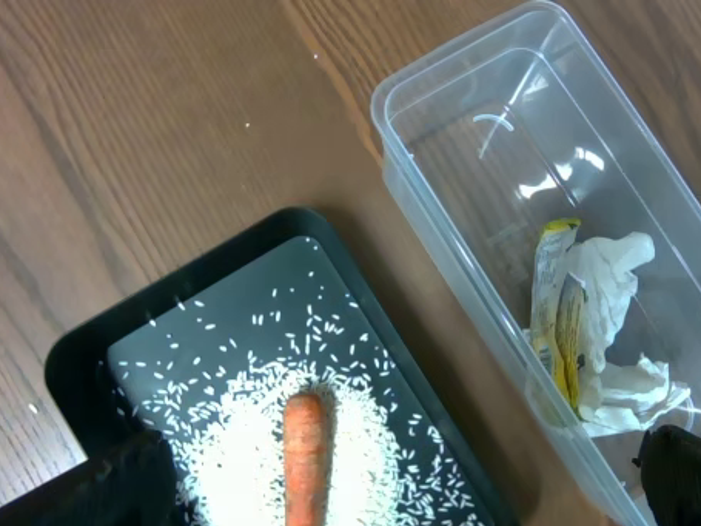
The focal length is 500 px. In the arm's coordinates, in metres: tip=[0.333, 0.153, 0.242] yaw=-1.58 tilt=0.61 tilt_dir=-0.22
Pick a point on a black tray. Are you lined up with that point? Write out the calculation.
Black tray: at (91, 363)
Going straight down, the gripper lands at: (347, 379)
Gap right in the picture ≈ -0.164 m
Gap up in the picture ≈ 0.009 m
Picture right, in the arm's axes = (cos(yaw), sin(yaw)) = (cos(-1.58), sin(-1.58)) = (-0.009, -1.000)
Picture up, in the arm's axes = (-sin(yaw), cos(yaw)) = (1.000, -0.009)
Move = gap right * picture right + gap up * picture up = -0.164 * (-0.009, -1.000) + 0.009 * (1.000, -0.009) = (0.010, 0.164) m
Target = tip + move = (0.333, 0.153) + (0.010, 0.164) = (0.343, 0.317) m
Length of the move = sqrt(0.010^2 + 0.164^2) = 0.164 m
Lined up (within 0.02 m)? 0.164 >= 0.02, so no
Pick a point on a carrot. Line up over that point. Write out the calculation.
Carrot: at (305, 478)
Going straight down, the gripper lands at: (347, 379)
Gap right in the picture ≈ -0.024 m
Gap up in the picture ≈ -0.061 m
Picture right, in the arm's axes = (cos(yaw), sin(yaw)) = (cos(-1.58), sin(-1.58)) = (-0.009, -1.000)
Picture up, in the arm's axes = (-sin(yaw), cos(yaw)) = (1.000, -0.009)
Move = gap right * picture right + gap up * picture up = -0.024 * (-0.009, -1.000) + (-0.061) * (1.000, -0.009) = (-0.061, 0.025) m
Target = tip + move = (0.333, 0.153) + (-0.061, 0.025) = (0.272, 0.178) m
Length of the move = sqrt((-0.061)^2 + 0.025^2) = 0.066 m
Lined up before moving (within 0.02 m)? 0.066 >= 0.02, so no
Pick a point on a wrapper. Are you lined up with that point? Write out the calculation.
Wrapper: at (563, 315)
Going straight down, the gripper lands at: (347, 379)
Gap right in the picture ≈ 0.126 m
Gap up in the picture ≈ 0.042 m
Picture right, in the arm's axes = (cos(yaw), sin(yaw)) = (cos(-1.58), sin(-1.58)) = (-0.009, -1.000)
Picture up, in the arm's axes = (-sin(yaw), cos(yaw)) = (1.000, -0.009)
Move = gap right * picture right + gap up * picture up = 0.126 * (-0.009, -1.000) + 0.042 * (1.000, -0.009) = (0.041, -0.126) m
Target = tip + move = (0.333, 0.153) + (0.041, -0.126) = (0.374, 0.027) m
Length of the move = sqrt(0.041^2 + (-0.126)^2) = 0.133 m
Lined up (within 0.02 m)? 0.133 >= 0.02, so no
